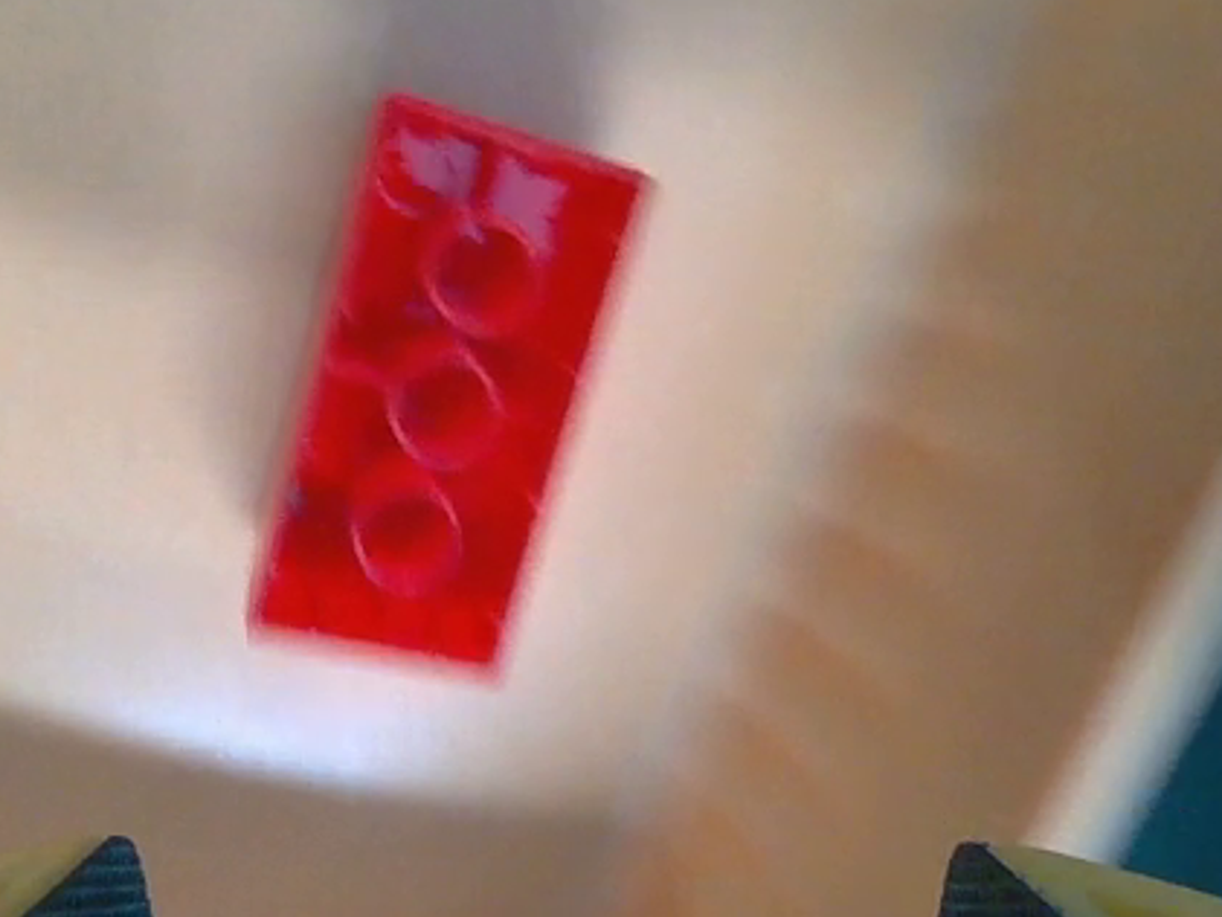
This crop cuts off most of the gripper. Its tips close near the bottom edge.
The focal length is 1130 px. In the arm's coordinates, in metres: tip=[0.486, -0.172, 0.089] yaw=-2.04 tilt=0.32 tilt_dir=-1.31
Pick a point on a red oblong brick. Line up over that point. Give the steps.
Red oblong brick: pixel (448, 387)
Spot straight below the gripper: (451, 662)
Gap right in the image ≈ 0.000 m
Gap up in the image ≈ 0.035 m
Image right, in the arm's axes = (cos(yaw), sin(yaw)) = (cos(-2.04), sin(-2.04)) = (-0.452, -0.892)
Image up, in the arm's axes = (-sin(yaw), cos(yaw)) = (0.892, -0.452)
Move = gap right · image right + gap up · image up = 0.000 · (-0.452, -0.892) + 0.035 · (0.892, -0.452) = (0.031, -0.016) m
Target = tip + move = (0.486, -0.172) + (0.031, -0.016) = (0.517, -0.188) m
Length of the move = √(0.031² + (-0.016)²) = 0.035 m
Lined up before the move (within 0.02 m)? 0.035 ≥ 0.02, so no
